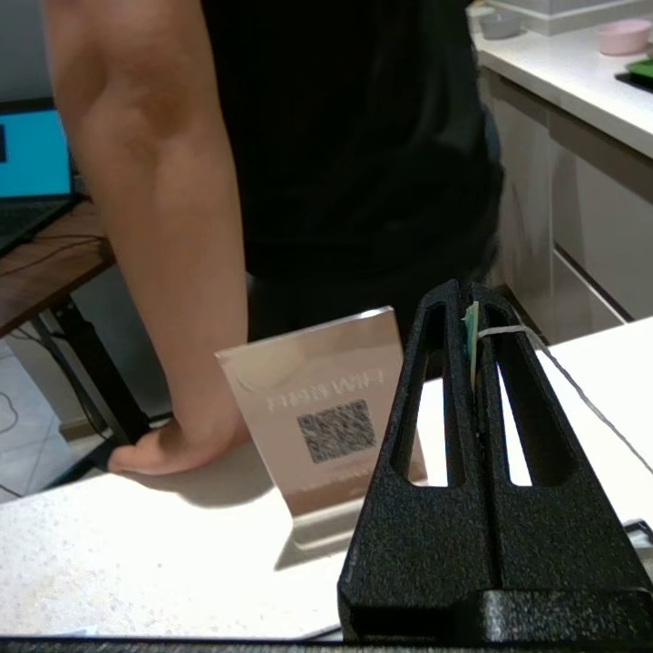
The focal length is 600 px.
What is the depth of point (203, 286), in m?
0.395
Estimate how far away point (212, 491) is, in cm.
45.8
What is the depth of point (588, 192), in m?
1.157
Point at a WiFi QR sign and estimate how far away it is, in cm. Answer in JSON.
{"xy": [336, 427], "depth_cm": 38.0}
